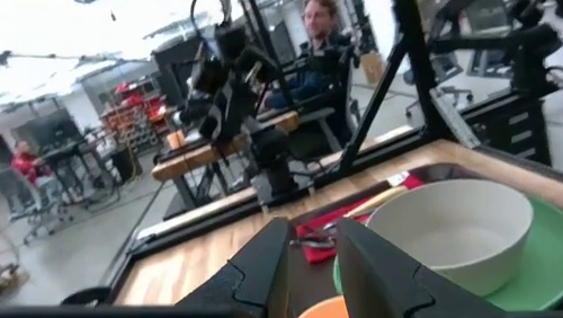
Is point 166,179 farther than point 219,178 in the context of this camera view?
No

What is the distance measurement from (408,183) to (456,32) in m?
0.447

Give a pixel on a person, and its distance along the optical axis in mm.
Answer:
(316, 24), 2025 mm

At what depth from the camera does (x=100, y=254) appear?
361.6 centimetres

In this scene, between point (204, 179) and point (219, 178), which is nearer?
point (204, 179)

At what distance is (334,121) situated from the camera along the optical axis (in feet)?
6.914

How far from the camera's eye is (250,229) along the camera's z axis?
73.7 centimetres

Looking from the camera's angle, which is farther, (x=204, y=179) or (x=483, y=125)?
(x=204, y=179)

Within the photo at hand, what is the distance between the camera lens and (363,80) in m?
4.708

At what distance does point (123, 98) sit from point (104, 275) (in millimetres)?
2480

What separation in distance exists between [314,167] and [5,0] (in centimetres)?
477.4

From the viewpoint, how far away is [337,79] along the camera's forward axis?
1.945 meters

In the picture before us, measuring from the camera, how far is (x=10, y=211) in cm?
459.1

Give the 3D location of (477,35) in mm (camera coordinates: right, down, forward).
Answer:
(447, -280, 832)

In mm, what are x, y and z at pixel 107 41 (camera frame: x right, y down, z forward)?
(-2087, -1409, 4432)

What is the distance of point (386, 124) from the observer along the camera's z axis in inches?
141.53

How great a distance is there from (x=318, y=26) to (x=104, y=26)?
3386 millimetres

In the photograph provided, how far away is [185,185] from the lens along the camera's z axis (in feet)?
6.166
